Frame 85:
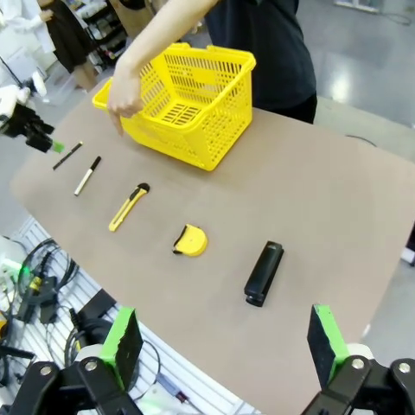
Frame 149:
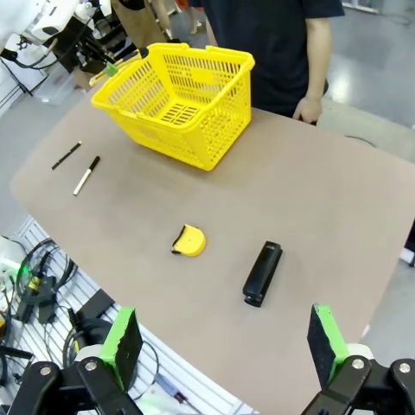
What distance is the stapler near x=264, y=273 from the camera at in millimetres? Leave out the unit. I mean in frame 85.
536
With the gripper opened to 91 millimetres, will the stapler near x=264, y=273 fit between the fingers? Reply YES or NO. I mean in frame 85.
YES.
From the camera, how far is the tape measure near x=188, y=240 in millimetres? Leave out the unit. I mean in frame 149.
627
